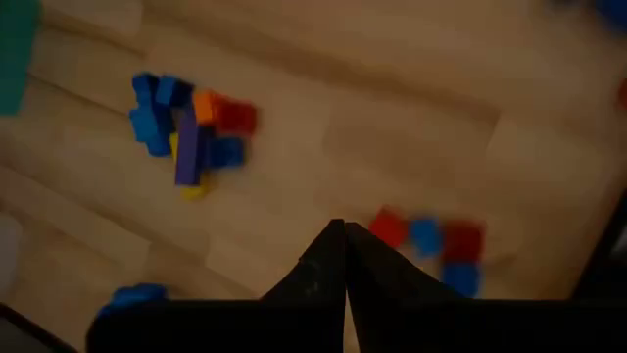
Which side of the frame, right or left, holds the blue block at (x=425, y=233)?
right
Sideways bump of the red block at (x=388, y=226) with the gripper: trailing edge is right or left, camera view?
left
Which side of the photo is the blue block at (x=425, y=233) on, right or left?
right
